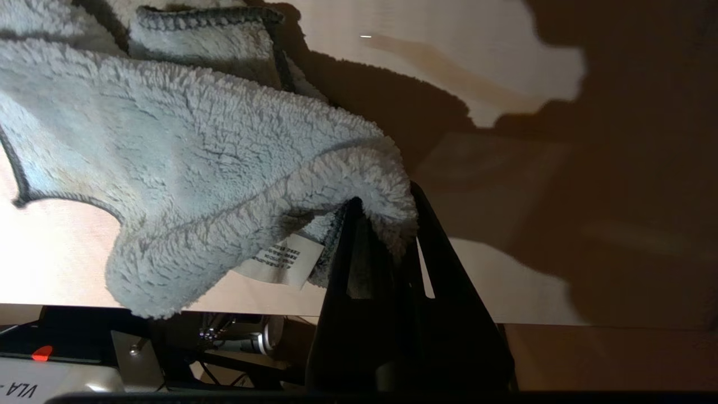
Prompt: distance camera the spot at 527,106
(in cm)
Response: About 15 cm

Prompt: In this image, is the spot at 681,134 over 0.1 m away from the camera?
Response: Yes

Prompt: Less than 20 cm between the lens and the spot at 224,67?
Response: Yes

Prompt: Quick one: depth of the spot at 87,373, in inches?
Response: About 15 in

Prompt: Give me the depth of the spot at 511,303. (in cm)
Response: About 22 cm

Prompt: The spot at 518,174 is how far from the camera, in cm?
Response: About 17 cm

